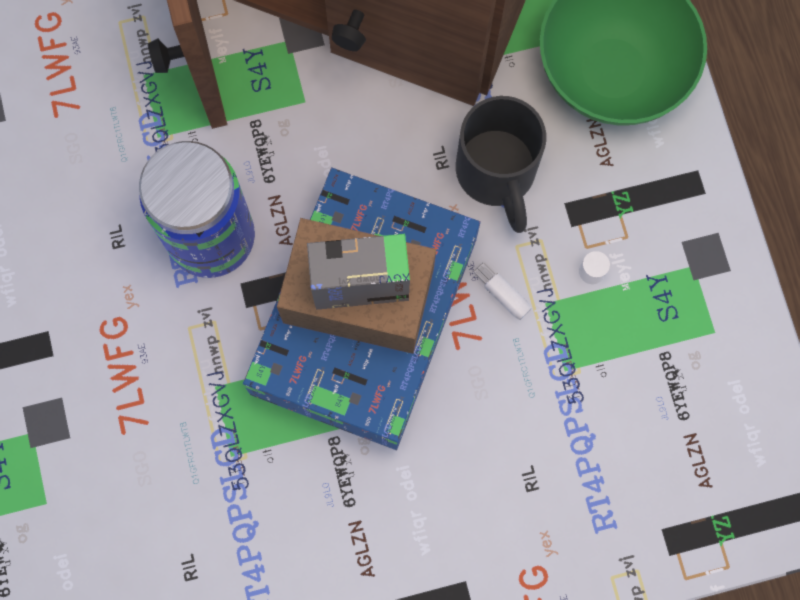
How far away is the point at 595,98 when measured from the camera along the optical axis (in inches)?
44.71

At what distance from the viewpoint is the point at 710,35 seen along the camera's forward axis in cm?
213.7

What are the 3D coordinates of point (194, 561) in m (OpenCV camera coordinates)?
(-0.165, 0.209, 1.051)

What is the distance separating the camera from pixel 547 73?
1087 mm

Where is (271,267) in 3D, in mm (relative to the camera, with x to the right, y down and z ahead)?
(-108, -27, 1105)

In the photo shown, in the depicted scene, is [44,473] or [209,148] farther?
[44,473]

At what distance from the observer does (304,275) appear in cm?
97.9

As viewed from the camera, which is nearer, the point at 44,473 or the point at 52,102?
the point at 44,473

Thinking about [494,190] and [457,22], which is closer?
[457,22]

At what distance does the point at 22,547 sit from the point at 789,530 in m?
0.617

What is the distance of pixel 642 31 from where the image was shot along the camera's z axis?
114.5 centimetres

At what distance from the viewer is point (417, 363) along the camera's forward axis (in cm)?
102.7

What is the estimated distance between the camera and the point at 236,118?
3.723 feet

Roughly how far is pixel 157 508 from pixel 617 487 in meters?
0.373

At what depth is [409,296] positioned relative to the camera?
0.976 meters

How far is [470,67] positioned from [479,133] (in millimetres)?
81

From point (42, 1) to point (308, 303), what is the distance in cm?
40.7
